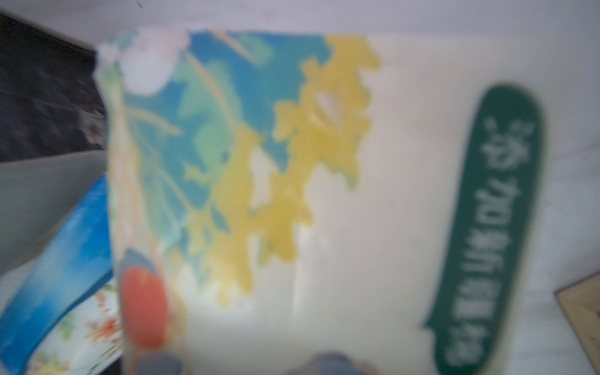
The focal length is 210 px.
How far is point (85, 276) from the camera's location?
0.12 metres

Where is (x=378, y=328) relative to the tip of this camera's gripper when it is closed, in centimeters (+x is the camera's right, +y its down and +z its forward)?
(2.1, -1.6, -4.4)

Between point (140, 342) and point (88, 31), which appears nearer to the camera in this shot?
point (140, 342)

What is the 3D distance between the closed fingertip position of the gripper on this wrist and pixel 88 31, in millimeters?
312

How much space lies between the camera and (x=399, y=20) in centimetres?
19.2

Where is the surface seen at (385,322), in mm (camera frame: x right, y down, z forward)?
(23, 34, 53)

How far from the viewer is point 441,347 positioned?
64 mm

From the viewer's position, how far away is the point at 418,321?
0.219ft

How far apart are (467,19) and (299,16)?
0.494 feet

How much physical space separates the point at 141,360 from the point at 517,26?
32.2cm

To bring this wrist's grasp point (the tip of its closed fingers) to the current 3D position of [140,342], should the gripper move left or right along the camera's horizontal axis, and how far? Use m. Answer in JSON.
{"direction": "left", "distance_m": 0.040}

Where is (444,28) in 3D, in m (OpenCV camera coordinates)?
(0.137, -0.128, 0.189)

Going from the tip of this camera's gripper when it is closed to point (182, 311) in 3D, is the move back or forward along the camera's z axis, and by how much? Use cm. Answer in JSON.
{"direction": "back", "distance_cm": 4.5}

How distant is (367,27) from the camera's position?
0.20m

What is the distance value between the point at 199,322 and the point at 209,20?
0.24 meters

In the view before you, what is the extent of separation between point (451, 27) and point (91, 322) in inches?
13.30

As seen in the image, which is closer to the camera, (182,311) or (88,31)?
(182,311)

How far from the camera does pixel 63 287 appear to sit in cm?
11.8

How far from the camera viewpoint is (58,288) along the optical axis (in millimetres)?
118

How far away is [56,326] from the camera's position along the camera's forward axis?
12.0 centimetres

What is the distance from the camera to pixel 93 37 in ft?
0.71

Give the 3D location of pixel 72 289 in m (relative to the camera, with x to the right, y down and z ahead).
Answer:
(-0.126, 0.059, 0.119)

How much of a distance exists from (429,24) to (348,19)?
73mm
